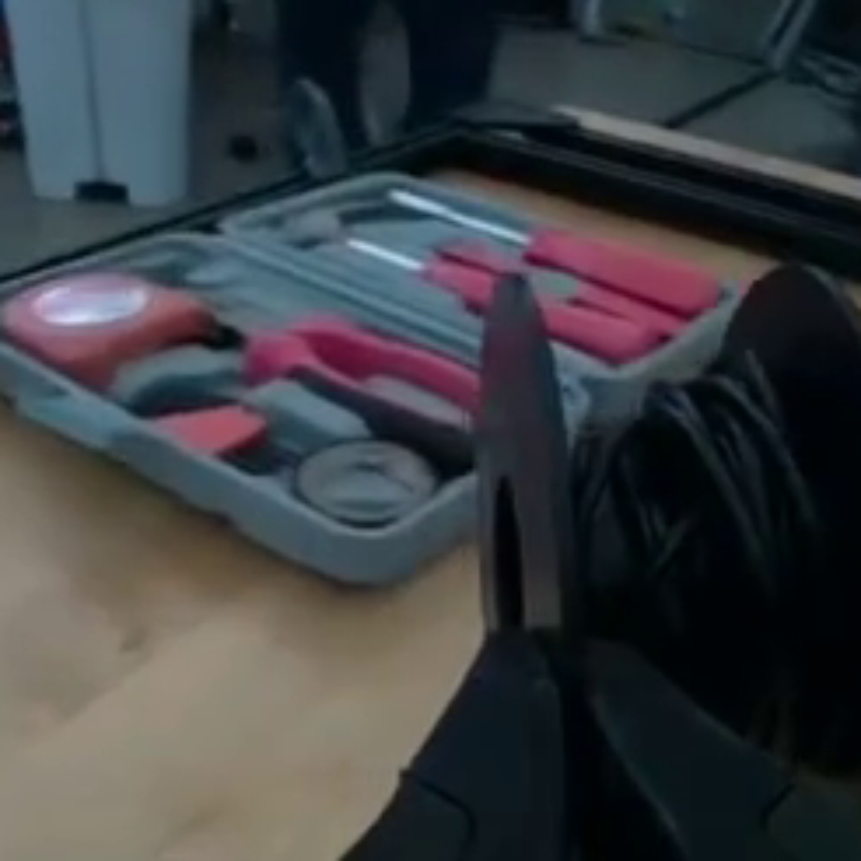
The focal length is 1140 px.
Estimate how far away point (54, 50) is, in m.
2.439
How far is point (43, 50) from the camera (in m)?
2.446
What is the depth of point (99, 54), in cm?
242.0
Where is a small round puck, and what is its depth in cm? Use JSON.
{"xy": [369, 484], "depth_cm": 33.5}
